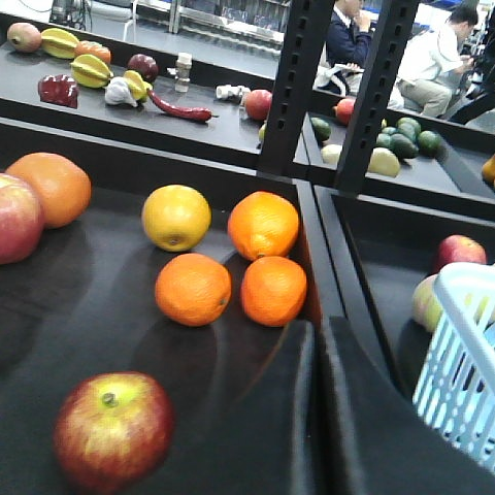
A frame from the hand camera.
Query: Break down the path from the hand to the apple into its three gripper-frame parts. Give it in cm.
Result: 12.3 cm to the left; 15.8 cm down; 14.8 cm forward
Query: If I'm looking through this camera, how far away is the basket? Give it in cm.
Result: 49.3 cm
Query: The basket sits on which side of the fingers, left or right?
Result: Right
